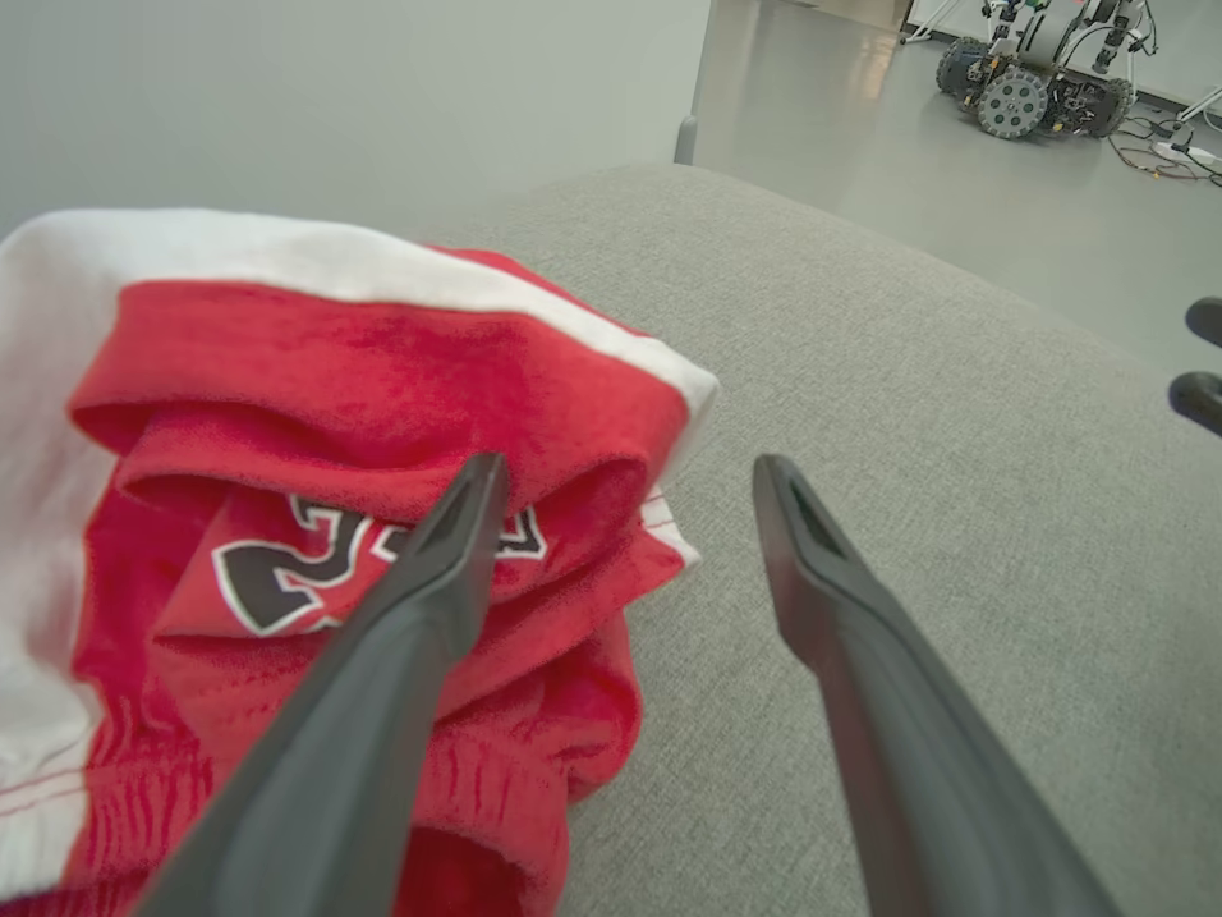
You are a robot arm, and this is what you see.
Which direction on screen, down or up, brings the small wheel located at (1015,97) to the garment located at (226,381)?
down
which way does the garment located at (226,381) need to move to get to the small wheel located at (1015,97)? left or right?
right
Does the small wheel located at (1015,97) measure wider than 30 cm?
no
hey, quick one: if someone slid the small wheel located at (1015,97) over to the garment located at (226,381), would it be getting closer to the camera or farther from it?
closer
